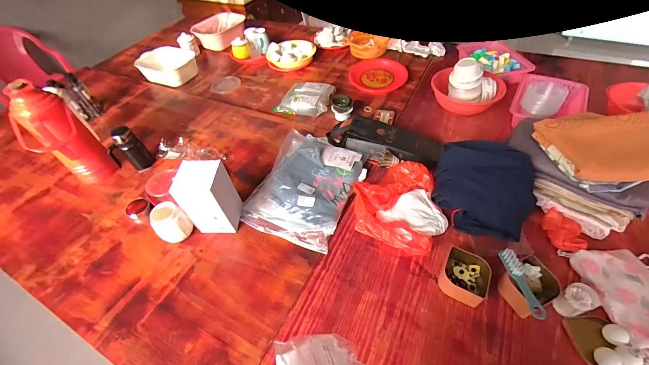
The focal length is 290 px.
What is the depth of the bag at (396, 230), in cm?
83.4
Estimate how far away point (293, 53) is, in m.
1.452
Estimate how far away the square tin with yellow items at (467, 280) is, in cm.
68.9
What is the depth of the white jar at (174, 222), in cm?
82.0
